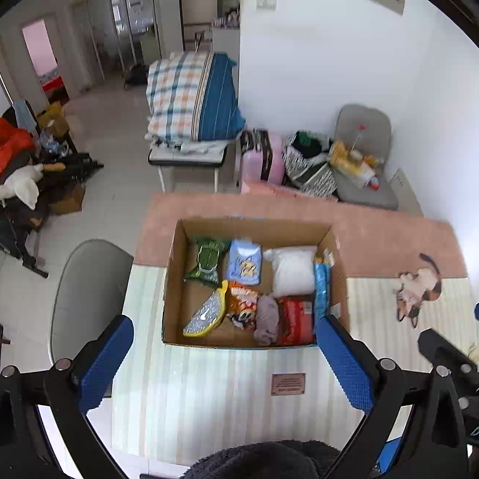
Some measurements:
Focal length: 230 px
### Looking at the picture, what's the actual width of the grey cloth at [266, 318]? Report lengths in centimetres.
About 4.7 centimetres across.

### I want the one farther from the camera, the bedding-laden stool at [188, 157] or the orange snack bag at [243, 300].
I think the bedding-laden stool.

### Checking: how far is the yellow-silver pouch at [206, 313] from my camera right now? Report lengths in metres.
0.428 metres from the camera.

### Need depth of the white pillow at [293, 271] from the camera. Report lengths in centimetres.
It's roughly 45.0 centimetres from the lens.

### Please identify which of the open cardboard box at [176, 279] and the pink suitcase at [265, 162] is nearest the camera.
The open cardboard box, by the look of it.

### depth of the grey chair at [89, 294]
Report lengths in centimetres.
Close to 42.9 centimetres.

